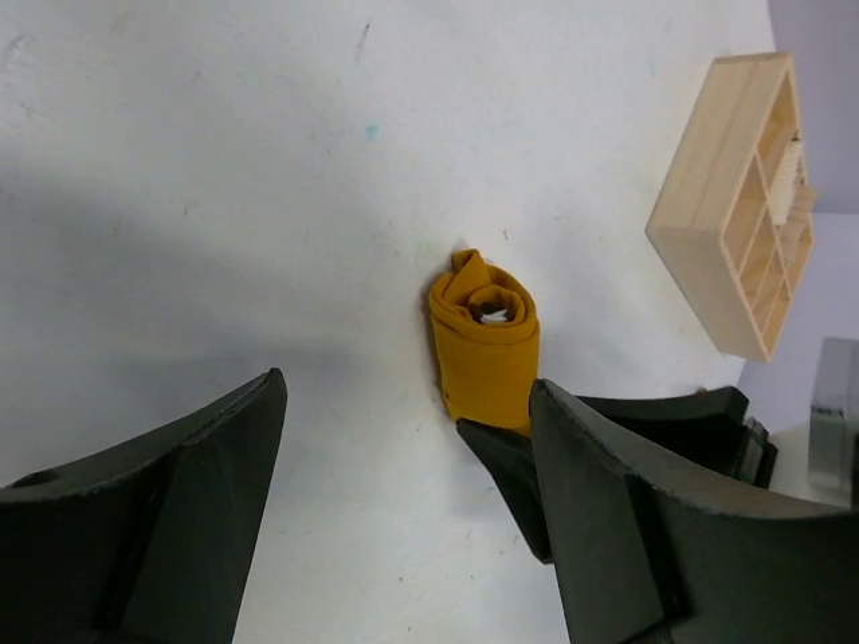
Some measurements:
Operator: Estimate how much forward motion is left before the fingertips come level with the wooden box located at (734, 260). Use centimeters. Number only.
Robot: 23.4
Operator: Could you tell me how far to the left or right the wooden box is from the fingers (centimeters)? Number only. Use signs: + is right.
Robot: 25.4
